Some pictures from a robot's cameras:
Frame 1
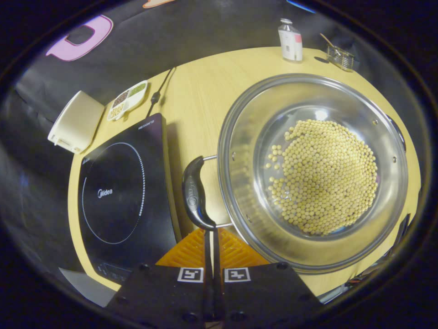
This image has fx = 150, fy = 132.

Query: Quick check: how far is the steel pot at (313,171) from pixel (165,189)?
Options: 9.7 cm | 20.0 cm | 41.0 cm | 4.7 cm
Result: 20.0 cm
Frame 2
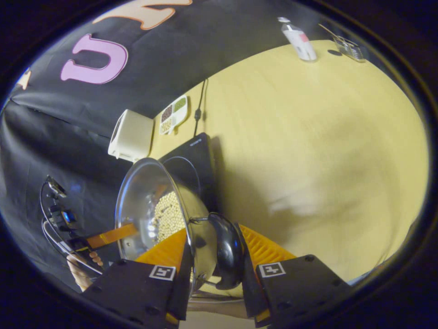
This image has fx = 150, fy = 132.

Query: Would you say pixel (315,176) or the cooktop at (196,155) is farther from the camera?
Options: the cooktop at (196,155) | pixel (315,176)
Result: the cooktop at (196,155)
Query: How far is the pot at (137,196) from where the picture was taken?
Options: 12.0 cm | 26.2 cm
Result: 26.2 cm
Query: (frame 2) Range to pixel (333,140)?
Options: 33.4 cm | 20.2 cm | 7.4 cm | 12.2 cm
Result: 20.2 cm
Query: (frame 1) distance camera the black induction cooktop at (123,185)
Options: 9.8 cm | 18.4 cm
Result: 18.4 cm
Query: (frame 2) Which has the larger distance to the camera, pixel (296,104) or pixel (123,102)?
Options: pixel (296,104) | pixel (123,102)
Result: pixel (123,102)
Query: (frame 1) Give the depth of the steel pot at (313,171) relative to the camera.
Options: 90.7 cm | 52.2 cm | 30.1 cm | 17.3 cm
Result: 17.3 cm
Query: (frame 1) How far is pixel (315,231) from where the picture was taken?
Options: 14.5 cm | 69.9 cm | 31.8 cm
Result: 14.5 cm
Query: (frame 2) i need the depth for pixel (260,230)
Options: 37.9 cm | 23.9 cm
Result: 23.9 cm
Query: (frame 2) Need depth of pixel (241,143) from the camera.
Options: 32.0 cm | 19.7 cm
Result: 32.0 cm
